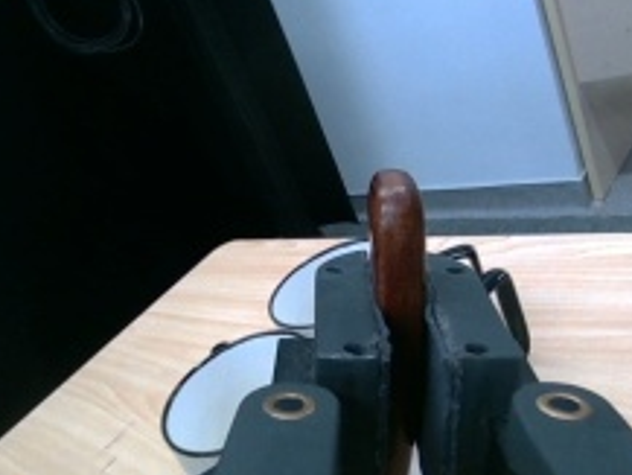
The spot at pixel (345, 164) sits 2.0 meters from the camera.
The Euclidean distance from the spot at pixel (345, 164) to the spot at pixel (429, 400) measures 2.0 meters.
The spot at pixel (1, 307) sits 1.4 meters from the camera.
